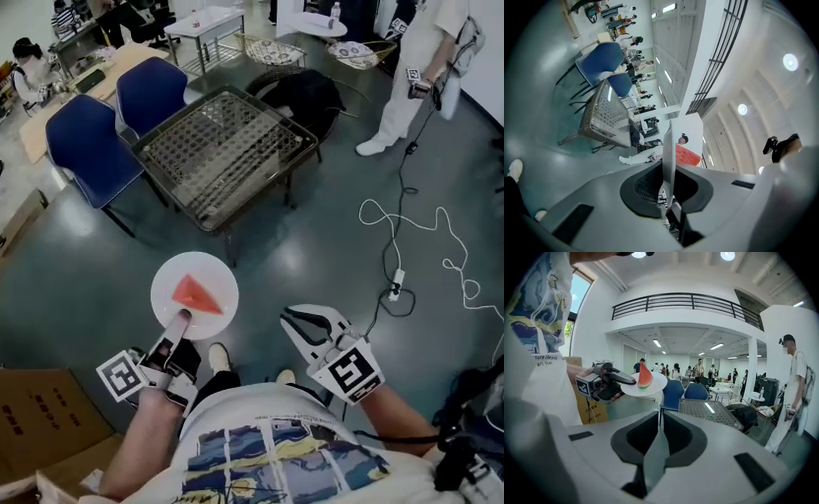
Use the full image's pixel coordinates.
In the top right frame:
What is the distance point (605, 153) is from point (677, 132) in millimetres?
3308

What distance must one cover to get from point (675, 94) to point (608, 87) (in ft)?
14.016

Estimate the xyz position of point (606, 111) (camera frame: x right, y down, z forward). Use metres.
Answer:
(-0.525, -0.121, 0.600)

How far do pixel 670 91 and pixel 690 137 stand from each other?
3.605 metres

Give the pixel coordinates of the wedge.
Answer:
(688,156)

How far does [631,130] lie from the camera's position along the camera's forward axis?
132.5 cm

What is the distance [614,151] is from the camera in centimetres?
135.9

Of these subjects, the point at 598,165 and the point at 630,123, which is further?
the point at 630,123

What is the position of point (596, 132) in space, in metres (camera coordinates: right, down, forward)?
(-0.473, 0.059, 0.422)

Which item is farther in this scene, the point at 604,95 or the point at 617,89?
the point at 617,89

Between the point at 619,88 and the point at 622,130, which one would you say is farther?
the point at 619,88

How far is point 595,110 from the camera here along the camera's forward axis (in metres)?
0.445

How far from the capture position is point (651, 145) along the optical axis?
293.9 centimetres

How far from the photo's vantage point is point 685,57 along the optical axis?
7.118 ft

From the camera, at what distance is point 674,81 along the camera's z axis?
13.061ft

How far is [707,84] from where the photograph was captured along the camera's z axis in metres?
2.464

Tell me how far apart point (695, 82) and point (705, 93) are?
4.017ft

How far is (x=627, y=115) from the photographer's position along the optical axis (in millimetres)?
1085

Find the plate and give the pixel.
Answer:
(669,145)
